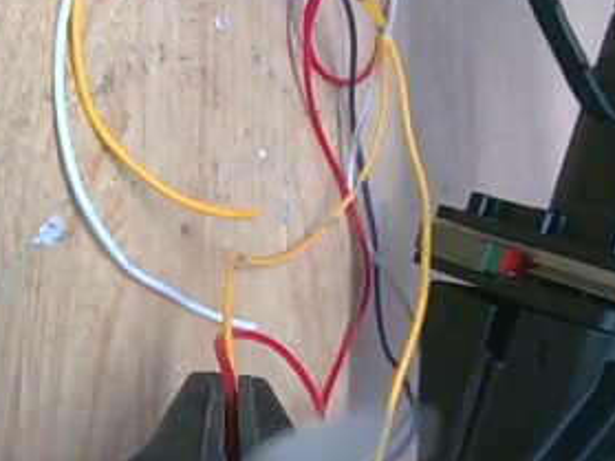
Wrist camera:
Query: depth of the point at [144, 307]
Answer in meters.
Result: It's roughly 0.175 meters from the lens.
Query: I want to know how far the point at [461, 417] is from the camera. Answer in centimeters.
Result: Close to 20.6 centimeters.
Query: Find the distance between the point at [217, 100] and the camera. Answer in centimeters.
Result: About 20.4 centimeters from the camera.
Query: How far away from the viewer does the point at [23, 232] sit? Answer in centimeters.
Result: Depth: 15.0 centimeters.
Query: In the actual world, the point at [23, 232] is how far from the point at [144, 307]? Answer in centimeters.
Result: Looks like 3.4 centimeters.
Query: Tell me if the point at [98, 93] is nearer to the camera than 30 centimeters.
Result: Yep
